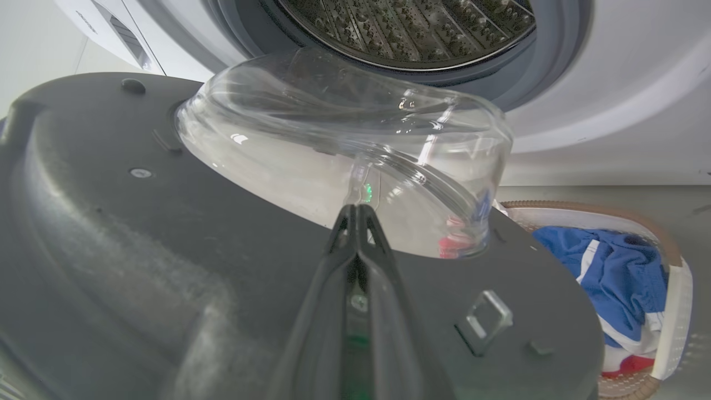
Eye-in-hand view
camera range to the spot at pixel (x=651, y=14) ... 0.15 meters
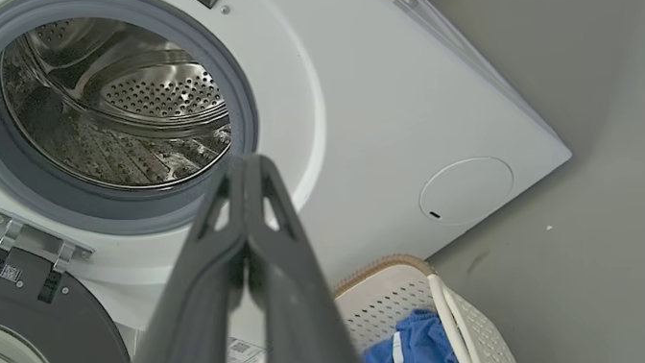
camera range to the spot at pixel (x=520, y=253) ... 0.64 meters
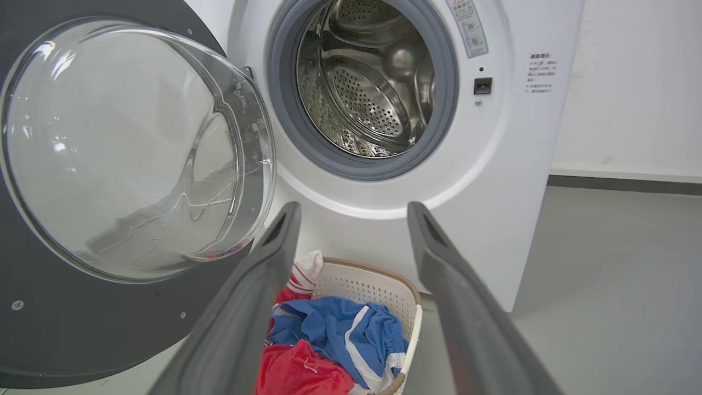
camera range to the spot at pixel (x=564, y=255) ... 0.68 meters
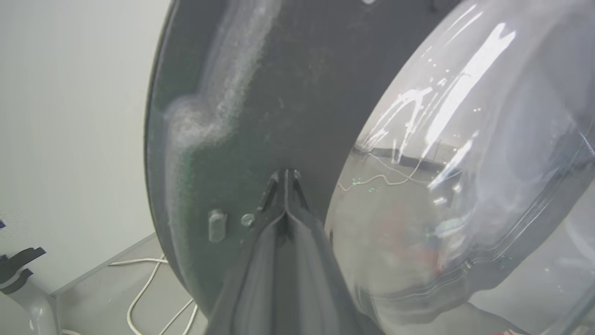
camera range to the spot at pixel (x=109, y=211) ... 0.63 meters
